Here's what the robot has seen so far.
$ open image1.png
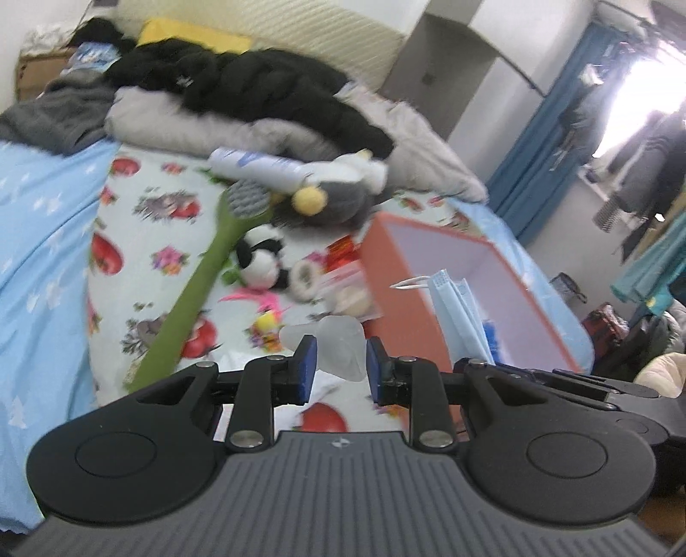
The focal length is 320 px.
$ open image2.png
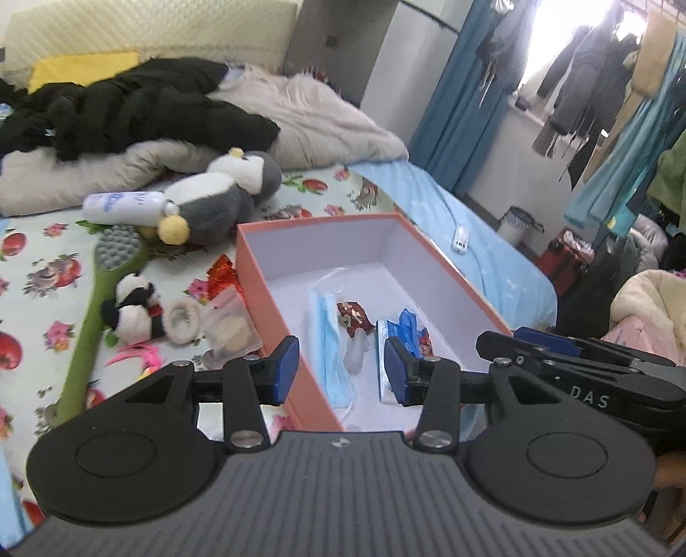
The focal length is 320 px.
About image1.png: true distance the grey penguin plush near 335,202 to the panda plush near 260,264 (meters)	0.194
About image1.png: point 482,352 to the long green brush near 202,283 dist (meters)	0.345
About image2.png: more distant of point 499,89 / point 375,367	point 499,89
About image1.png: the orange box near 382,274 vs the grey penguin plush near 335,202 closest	orange box
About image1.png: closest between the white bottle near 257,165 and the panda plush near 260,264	panda plush
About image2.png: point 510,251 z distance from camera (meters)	0.907
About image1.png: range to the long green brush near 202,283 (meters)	0.396
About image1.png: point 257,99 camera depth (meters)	0.689
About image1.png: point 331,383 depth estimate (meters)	0.391
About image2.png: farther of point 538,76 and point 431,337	point 538,76
